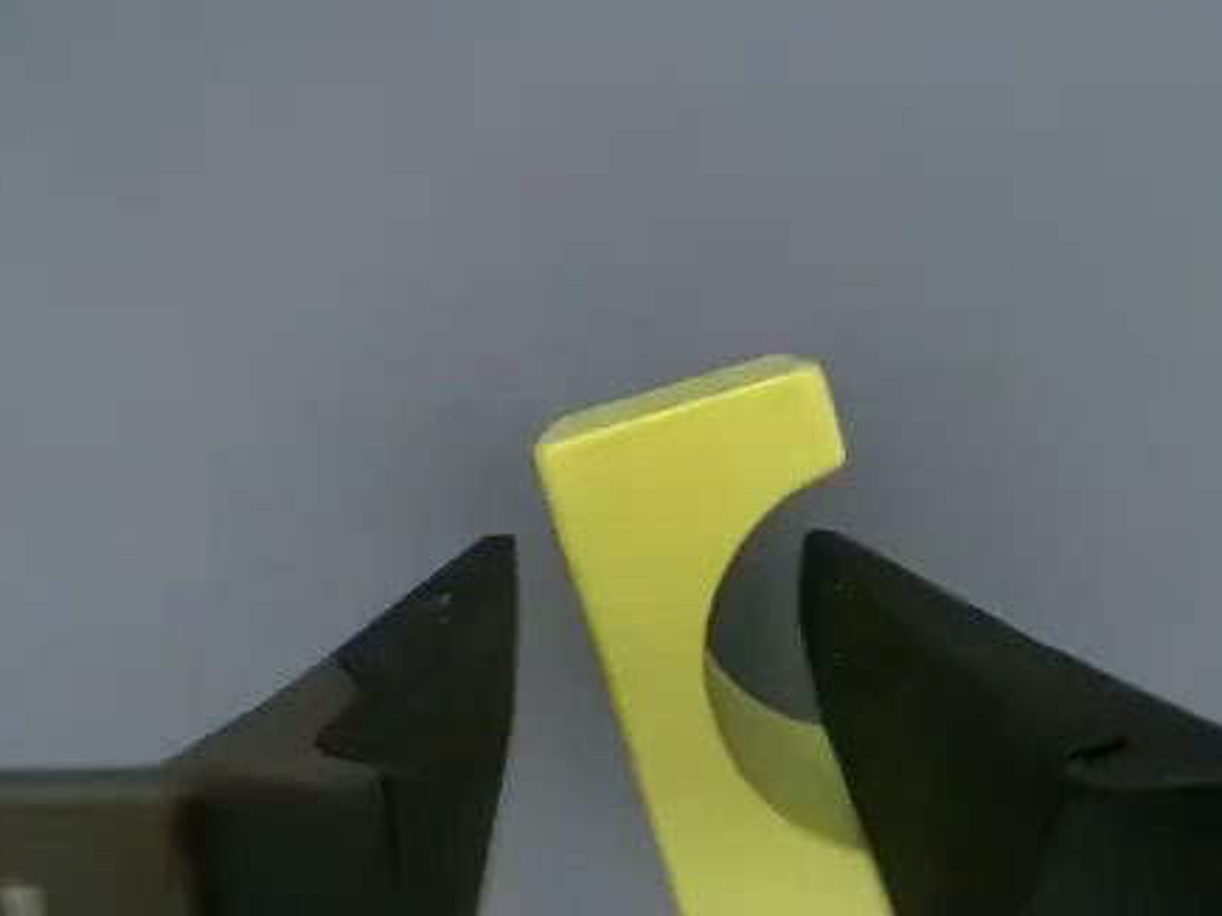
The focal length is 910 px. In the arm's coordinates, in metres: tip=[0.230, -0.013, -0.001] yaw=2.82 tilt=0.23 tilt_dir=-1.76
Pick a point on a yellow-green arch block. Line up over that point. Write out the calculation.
Yellow-green arch block: pixel (684, 605)
Spot straight below the gripper: (656, 577)
Error right in the image ≈ 0.002 m
Error up in the image ≈ 0.003 m
Image right, in the arm's axes = (cos(yaw), sin(yaw)) = (cos(2.82), sin(2.82)) = (-0.949, 0.316)
Image up, in the arm's axes = (-sin(yaw), cos(yaw)) = (-0.316, -0.949)
Move = error right * image right + error up * image up = 0.002 * (-0.949, 0.316) + 0.003 * (-0.316, -0.949) = (-0.003, -0.002) m
Target = tip + move = (0.230, -0.013) + (-0.003, -0.002) = (0.227, -0.015) m
Distance to move = sqrt((-0.003)^2 + (-0.002)^2) = 0.004 m
Lined up before moving (within 0.02 m)? 0.004 < 0.02, so yes
